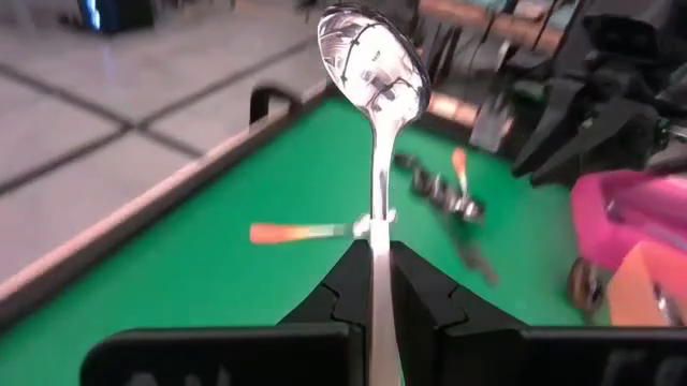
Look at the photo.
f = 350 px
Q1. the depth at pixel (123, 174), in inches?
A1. 61.5 in

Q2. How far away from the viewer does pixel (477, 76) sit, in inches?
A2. 104.7 in

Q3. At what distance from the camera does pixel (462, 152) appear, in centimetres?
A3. 59.5 cm

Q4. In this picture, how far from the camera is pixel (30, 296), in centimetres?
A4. 28.3 cm

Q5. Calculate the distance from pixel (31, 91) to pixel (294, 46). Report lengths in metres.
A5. 1.911 m

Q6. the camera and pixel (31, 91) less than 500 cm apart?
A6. yep

